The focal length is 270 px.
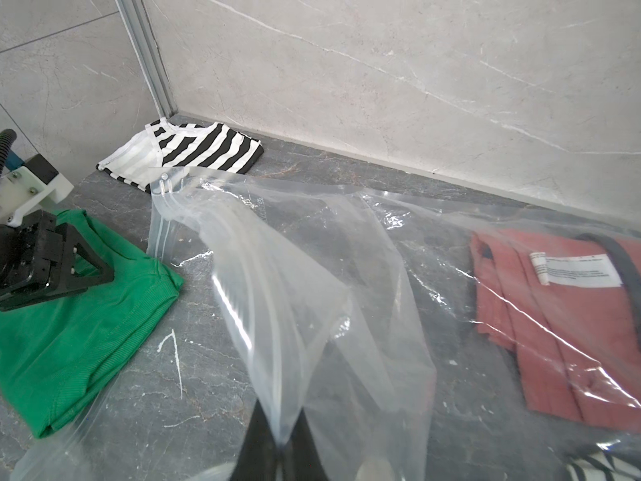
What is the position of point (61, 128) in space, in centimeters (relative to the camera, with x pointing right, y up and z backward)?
(-47.5, 19.1, -43.4)

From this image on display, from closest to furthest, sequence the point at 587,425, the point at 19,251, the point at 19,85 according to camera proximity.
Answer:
the point at 19,251 < the point at 587,425 < the point at 19,85

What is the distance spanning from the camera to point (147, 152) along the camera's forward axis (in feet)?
1.530

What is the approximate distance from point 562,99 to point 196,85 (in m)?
0.605

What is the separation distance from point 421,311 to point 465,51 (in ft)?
0.993

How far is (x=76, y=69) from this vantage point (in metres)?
0.432

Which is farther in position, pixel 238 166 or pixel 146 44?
pixel 146 44

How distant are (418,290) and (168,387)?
0.281 meters

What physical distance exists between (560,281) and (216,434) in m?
0.395

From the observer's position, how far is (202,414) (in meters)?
0.232

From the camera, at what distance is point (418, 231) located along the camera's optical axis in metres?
0.381

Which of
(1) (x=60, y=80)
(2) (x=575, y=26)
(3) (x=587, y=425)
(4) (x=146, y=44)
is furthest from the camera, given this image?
(4) (x=146, y=44)

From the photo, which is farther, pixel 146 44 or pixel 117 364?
pixel 146 44

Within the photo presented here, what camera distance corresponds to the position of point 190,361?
0.846 ft

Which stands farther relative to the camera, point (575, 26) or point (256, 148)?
point (256, 148)

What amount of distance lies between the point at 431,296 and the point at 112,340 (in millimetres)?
346

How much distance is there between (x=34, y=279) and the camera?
0.637ft

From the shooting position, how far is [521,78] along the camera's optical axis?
36.0cm

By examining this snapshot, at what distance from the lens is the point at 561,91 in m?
0.356

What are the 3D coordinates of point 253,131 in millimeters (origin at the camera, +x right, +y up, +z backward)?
(-146, 217, -562)

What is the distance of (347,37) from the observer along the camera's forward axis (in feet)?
1.292

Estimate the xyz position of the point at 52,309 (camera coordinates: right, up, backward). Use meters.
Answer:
(-0.299, -0.072, -0.263)

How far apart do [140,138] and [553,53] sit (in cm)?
62.3
